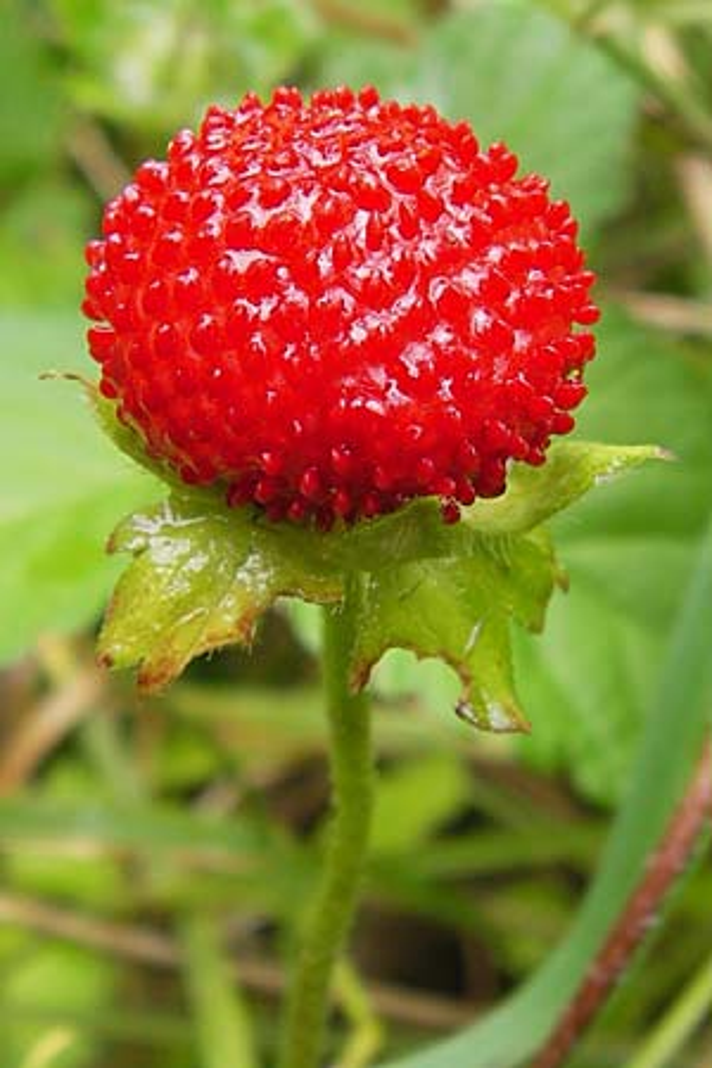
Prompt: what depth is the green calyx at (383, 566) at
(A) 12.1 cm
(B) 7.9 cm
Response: (B)

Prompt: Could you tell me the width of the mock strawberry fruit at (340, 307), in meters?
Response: 0.013 m

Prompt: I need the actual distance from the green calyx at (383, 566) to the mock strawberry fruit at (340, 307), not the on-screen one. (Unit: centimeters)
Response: 0.7 cm

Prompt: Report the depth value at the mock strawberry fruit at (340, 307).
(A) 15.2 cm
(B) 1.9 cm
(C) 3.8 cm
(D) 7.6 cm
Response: (D)

